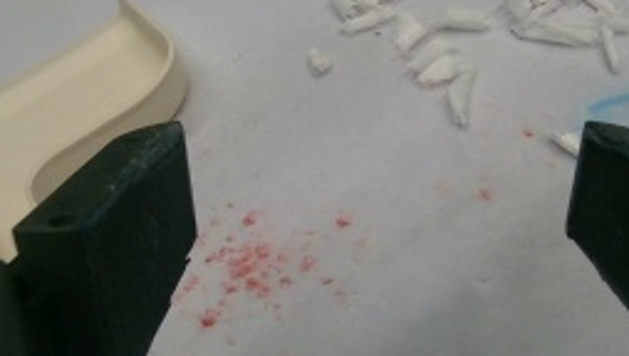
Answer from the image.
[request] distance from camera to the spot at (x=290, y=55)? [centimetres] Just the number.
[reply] 23.4
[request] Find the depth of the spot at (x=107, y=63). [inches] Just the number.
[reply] 10.3
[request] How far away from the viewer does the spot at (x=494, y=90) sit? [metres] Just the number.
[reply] 0.192
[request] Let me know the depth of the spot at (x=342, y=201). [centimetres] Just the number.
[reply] 17.7
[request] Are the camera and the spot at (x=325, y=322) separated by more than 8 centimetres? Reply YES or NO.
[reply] YES
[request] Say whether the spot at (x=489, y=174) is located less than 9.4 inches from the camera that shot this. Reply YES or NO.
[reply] YES
